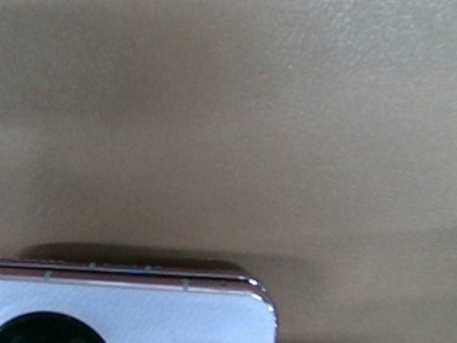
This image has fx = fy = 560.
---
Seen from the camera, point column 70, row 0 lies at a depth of 12.6 centimetres.
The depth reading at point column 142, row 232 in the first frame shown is 14.2 centimetres.
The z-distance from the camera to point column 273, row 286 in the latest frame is 14.8 centimetres.
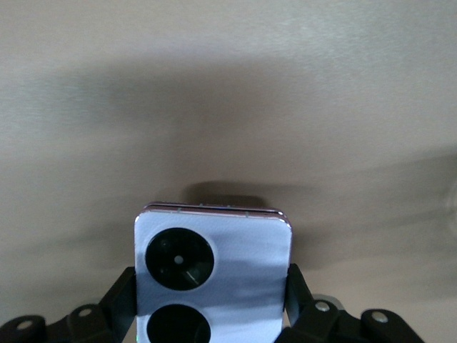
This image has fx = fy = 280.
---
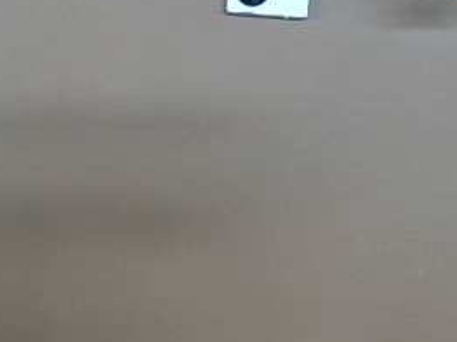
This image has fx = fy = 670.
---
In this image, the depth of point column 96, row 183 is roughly 66.9 centimetres.
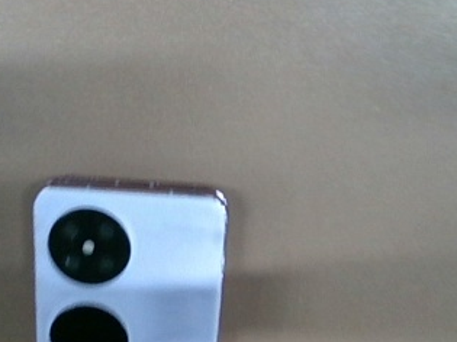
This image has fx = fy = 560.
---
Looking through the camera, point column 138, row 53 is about 20.6 centimetres away.
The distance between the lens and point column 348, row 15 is 20.5 centimetres.
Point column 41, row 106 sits 21.0 centimetres from the camera.
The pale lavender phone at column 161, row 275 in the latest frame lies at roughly 21.1 centimetres from the camera.
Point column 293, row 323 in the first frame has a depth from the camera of 15.1 centimetres.
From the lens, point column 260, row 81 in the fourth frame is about 21.0 centimetres away.
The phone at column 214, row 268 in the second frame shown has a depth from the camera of 13.2 centimetres.
